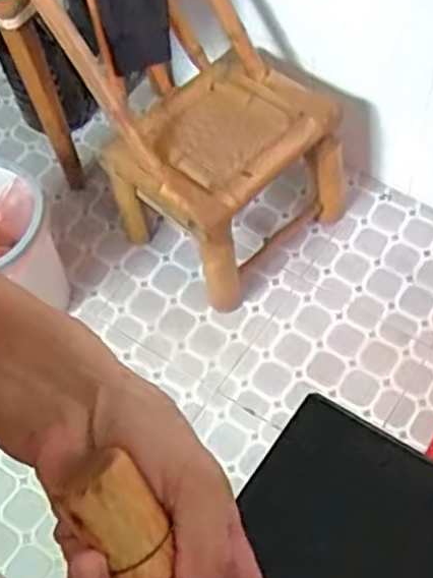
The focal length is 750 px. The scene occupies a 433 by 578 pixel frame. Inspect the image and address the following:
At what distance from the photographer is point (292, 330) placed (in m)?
1.453

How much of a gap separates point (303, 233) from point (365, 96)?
295 millimetres

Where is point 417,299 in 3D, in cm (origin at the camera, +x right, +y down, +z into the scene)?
(39.7, 2.2, 146.2)

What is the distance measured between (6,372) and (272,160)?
1014mm

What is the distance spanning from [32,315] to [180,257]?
1.162 metres

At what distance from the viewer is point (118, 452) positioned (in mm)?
292

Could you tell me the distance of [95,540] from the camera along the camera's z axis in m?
0.282

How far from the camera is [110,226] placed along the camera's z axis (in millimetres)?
1557

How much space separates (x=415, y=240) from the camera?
1.557 metres

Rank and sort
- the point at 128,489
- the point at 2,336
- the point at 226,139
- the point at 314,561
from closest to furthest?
the point at 128,489 → the point at 2,336 → the point at 314,561 → the point at 226,139

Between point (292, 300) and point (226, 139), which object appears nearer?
point (226, 139)

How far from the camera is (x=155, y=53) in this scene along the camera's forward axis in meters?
1.309

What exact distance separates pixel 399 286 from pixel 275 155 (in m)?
0.393

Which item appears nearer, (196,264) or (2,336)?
(2,336)

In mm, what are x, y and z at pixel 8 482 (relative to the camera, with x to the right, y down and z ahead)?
(-163, 152, 585)

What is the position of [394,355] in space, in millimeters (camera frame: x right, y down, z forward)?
(345, 129, 1422)

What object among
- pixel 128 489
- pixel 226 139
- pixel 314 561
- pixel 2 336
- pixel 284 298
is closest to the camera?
pixel 128 489

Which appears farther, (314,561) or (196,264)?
(196,264)

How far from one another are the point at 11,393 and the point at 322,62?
1.253 m

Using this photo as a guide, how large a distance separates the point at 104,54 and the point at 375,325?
0.687 meters

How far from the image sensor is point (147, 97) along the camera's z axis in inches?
66.74

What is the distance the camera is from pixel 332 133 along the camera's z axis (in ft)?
4.370

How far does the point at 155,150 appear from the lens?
1366 mm
